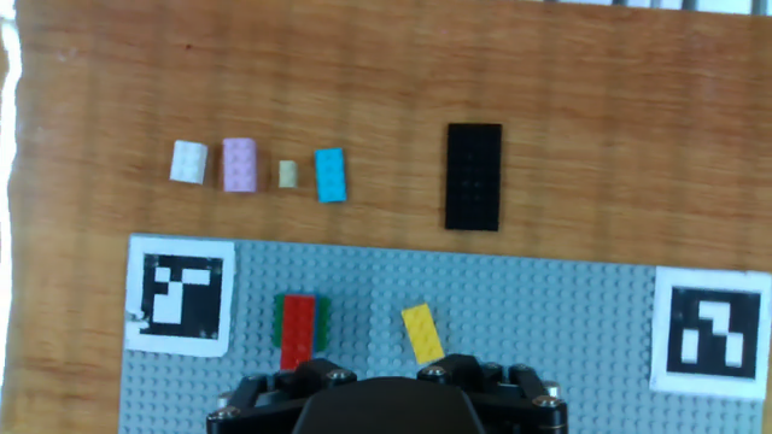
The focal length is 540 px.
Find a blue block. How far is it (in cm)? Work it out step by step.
Location: (331, 174)
Endpoints: (328, 150), (332, 201)
Span in the image = √((332 - 328)² + (201 - 150)²) = 51 px
True span ≈ 3.2 cm
Distance = focal length × true span / span in the image = 540 × 3.2 / 51 = 33.9 cm
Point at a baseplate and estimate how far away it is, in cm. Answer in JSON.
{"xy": [553, 315], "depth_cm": 32.4}
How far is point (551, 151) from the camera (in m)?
0.326
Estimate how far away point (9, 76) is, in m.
0.352
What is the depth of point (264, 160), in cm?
34.0
